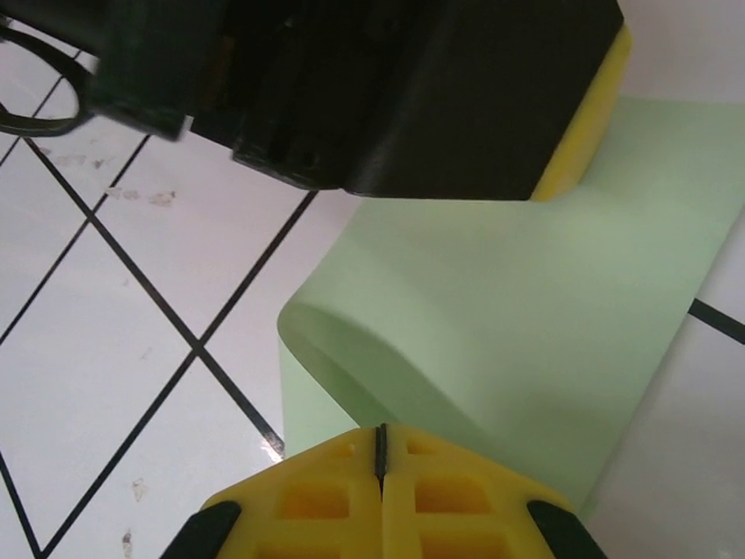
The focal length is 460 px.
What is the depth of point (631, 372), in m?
0.11
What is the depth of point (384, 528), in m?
0.06
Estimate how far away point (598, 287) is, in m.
0.12
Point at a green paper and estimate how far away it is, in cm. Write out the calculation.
Pixel: (508, 328)
Edges: (371, 201), (662, 354)
Span in pixels = √((662 - 371)² + (354 - 201)²) = 329 px
Actual span ≈ 9.2 cm
Distance = focal length · actual span / span in pixels = 460 · 9.2 / 329 = 12.9 cm
